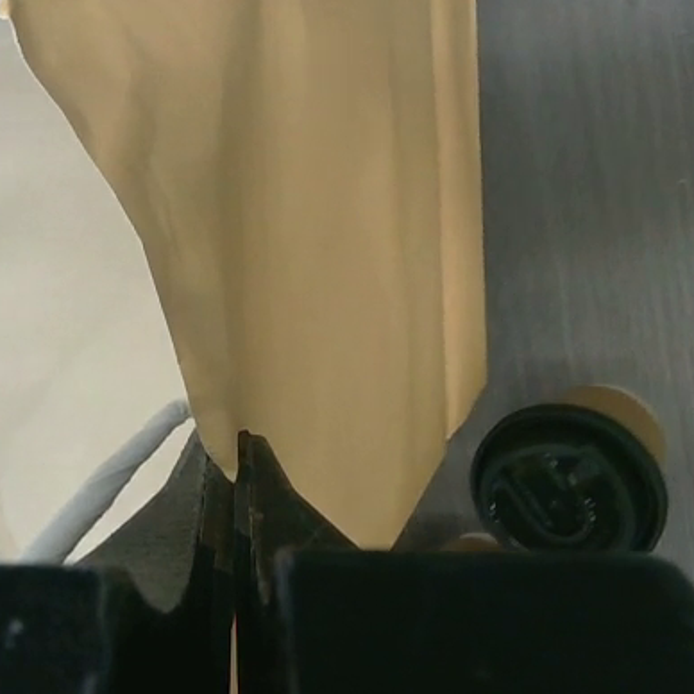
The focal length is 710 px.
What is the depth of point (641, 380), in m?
0.387
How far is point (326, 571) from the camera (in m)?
0.035
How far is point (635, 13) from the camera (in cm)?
34.5
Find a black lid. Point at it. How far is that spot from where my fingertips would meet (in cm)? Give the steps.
Where the fingertips would meet: at (230, 440), depth ≈ 14.9 cm
Black lid: at (564, 480), depth ≈ 32.2 cm
Forward = object depth - fingertip depth = 32.2 - 14.9 = 17.3 cm
Right of the fingertips ≈ 15.0 cm
Down from the fingertips ≈ 4.0 cm
Total distance = √(forward² + right² + down²) = √(17.3² + 15.0² + 4.0²) = 23.2 cm
